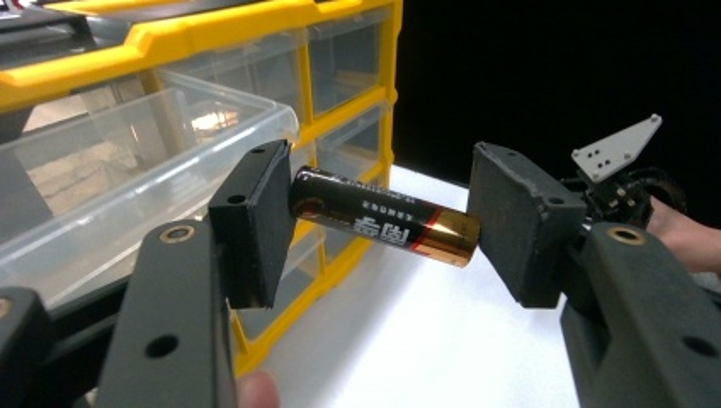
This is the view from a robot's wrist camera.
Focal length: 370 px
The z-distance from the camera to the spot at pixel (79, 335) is 0.066 metres.
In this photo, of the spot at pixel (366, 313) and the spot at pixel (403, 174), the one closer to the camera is the spot at pixel (366, 313).
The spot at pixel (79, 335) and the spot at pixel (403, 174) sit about 0.622 metres from each other.
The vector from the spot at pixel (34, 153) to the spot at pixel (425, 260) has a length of 0.415 metres.
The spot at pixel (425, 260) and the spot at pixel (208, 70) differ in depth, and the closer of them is the spot at pixel (208, 70).
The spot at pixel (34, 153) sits 0.161 metres from the camera.
